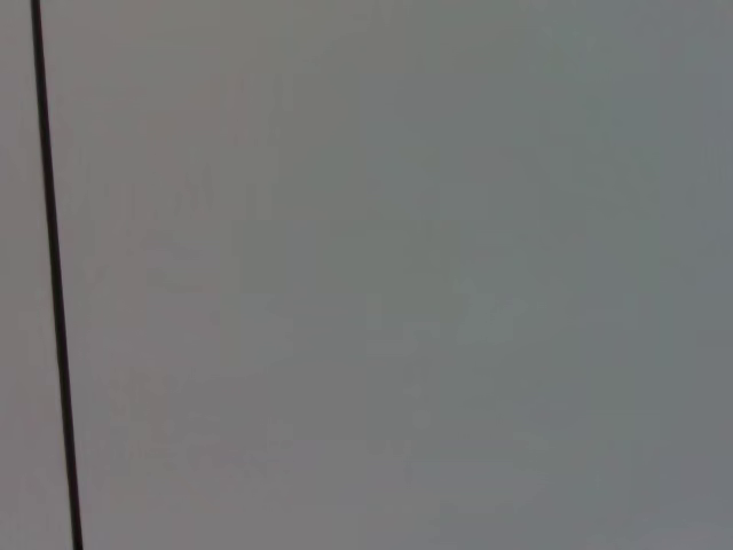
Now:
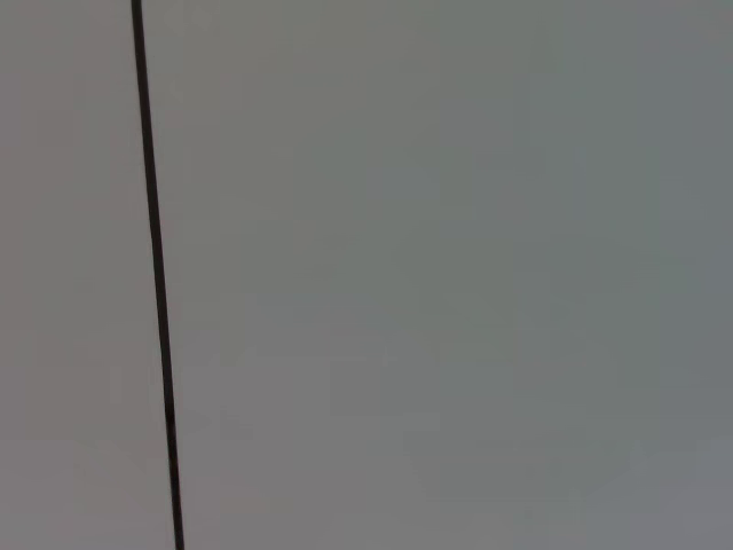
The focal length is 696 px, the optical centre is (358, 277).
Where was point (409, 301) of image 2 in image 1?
[325, 418]
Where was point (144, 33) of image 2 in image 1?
[52, 166]
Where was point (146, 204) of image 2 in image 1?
[52, 332]
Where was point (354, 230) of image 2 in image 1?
[268, 349]
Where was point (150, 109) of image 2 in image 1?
[57, 238]
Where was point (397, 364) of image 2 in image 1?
[316, 483]
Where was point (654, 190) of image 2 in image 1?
[558, 300]
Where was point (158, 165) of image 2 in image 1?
[65, 292]
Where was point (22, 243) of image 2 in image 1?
out of view
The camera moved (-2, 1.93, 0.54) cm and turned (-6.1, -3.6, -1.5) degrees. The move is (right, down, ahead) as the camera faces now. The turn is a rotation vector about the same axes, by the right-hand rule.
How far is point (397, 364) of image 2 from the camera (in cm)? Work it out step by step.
In image 1: (316, 483)
Lens distortion: small
With the camera's turn undone = (316, 483) rotated by (6.1, 3.6, 1.5) degrees = (356, 404)
Disparity in x = 356 - 397 = -41 px
Pixels from centre = 356 - 358 = -2 px
Depth = (focal length * move right - pixels from centre * move ahead) / disparity = (696 * (-2) - (-2) * 0.54) / (-41) = (-1392 - (-1.08)) / (-41) = -1390.92 / (-41) = 33.9 cm
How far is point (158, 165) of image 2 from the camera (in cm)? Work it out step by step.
In image 1: (65, 292)
Lens distortion: small
With the camera's turn undone = (65, 292) rotated by (6.1, 3.6, 1.5) degrees = (115, 211)
Disparity in y = 211 - 165 = 46 px
Pixels from centre = 211 - 277 = -66 px
Depth = (focal length * move down - pixels from centre * move ahead) / disparity = (696 * 1.93 - (-66) * 0.54) / 46 = (1343.28 - (-35.64)) / 46 = 1378.92 / 46 = 30.0 cm
